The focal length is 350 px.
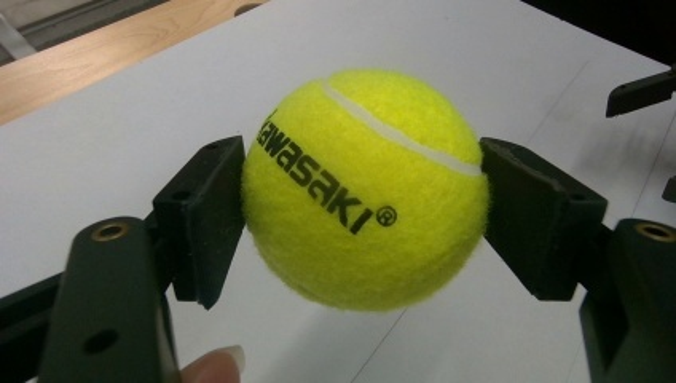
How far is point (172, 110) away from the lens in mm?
277

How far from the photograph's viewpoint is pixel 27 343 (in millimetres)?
64

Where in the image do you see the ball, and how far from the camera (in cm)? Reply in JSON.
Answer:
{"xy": [365, 187], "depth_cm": 8.2}

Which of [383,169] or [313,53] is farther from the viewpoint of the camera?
[313,53]

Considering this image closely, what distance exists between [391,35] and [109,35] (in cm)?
29.1

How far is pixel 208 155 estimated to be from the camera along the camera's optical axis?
0.310ft

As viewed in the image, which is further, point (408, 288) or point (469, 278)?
point (469, 278)

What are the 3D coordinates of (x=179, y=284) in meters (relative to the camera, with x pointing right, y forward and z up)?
(-0.037, 0.081, -0.022)

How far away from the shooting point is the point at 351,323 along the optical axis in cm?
20.1

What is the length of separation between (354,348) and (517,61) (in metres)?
0.335

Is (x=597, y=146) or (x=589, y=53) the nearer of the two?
(x=597, y=146)

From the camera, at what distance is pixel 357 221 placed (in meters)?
0.083

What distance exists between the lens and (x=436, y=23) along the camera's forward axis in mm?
386

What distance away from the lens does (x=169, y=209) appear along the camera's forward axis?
0.074 meters

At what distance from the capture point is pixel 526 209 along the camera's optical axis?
8.6cm

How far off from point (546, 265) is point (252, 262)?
0.169m

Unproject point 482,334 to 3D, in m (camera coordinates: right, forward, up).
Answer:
(0.086, 0.206, -0.085)
